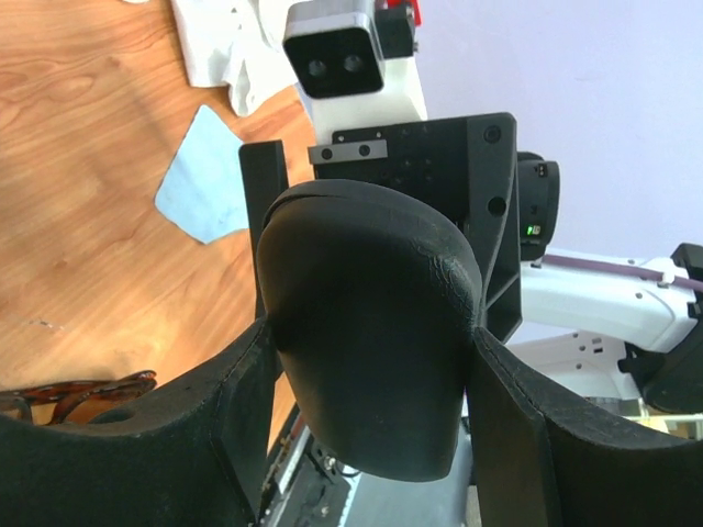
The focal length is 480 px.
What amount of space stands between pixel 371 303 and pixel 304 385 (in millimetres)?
37

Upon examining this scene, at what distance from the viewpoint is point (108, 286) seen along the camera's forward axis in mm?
366

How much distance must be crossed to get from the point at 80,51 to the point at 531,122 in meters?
0.532

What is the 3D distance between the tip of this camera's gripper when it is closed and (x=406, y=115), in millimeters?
133

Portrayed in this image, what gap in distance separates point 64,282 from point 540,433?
353 mm

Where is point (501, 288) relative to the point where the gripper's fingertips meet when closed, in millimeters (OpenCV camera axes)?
(59, -9, 61)

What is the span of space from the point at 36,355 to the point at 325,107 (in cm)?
24.6

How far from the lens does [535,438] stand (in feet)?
0.231

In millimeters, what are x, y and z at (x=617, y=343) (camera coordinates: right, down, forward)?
(239, 71, 408)

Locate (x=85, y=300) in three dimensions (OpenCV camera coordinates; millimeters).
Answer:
(-190, 27, 349)

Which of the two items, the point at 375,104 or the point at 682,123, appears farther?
the point at 682,123

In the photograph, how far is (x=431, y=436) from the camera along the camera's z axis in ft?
0.446

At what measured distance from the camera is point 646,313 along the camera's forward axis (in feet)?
1.128

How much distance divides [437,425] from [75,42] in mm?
407

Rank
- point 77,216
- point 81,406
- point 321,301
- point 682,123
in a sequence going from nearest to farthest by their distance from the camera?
point 321,301
point 81,406
point 77,216
point 682,123

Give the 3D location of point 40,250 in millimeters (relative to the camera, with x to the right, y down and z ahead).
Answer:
(-209, -8, 329)

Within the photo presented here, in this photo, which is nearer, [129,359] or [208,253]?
[129,359]

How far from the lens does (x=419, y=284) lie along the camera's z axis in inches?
4.42

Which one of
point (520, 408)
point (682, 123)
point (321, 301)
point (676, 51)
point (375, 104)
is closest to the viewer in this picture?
point (520, 408)

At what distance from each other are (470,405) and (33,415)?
0.288m

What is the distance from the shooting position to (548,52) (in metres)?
0.590

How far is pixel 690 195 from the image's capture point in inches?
24.62

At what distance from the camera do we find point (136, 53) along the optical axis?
0.430 meters

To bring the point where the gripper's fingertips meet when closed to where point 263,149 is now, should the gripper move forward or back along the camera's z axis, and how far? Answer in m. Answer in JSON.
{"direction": "forward", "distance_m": 0.085}

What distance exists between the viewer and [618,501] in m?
0.051

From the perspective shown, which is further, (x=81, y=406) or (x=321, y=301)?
(x=81, y=406)

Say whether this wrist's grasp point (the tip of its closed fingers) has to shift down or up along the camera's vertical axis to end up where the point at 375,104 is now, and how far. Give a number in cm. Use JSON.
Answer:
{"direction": "up", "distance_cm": 10.0}
